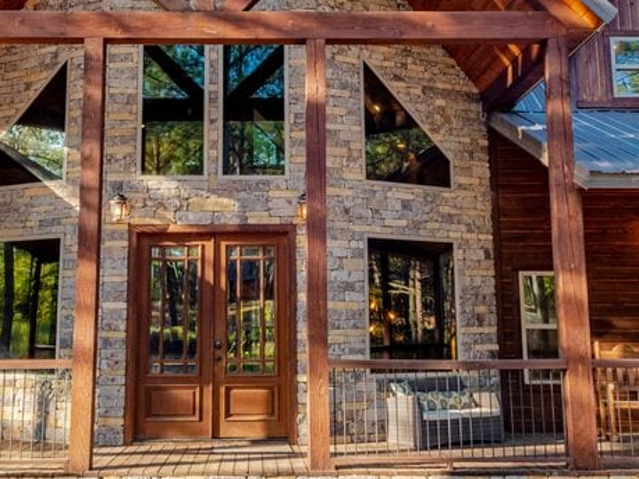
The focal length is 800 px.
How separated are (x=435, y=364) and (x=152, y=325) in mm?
3412

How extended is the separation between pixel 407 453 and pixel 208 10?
14.6 feet

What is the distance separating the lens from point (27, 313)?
8.97 metres

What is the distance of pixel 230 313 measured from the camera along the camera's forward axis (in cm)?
878

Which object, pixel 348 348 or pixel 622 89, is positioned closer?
pixel 348 348

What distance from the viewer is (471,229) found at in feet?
32.1

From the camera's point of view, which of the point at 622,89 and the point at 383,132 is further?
the point at 622,89

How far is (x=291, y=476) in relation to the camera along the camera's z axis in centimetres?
668

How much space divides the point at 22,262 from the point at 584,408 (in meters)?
6.11

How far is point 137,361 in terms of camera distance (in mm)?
8541

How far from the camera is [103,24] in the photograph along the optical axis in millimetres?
6867

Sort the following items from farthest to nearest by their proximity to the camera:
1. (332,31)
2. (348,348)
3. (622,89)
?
(622,89) → (348,348) → (332,31)

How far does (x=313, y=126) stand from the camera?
6932mm

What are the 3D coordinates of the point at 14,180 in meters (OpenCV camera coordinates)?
(-3.57, -0.70, 9.06)

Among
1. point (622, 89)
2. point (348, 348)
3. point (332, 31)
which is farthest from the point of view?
point (622, 89)

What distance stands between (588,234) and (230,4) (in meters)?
5.84

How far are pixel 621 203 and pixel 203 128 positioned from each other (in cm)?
550

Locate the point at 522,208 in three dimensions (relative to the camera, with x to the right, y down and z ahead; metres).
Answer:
(2.52, -0.42, 10.29)

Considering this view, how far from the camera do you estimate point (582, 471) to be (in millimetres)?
6793

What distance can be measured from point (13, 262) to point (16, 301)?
452 millimetres

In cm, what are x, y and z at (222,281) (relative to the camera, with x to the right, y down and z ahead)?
(-110, 45, 876)

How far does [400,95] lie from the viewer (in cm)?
950
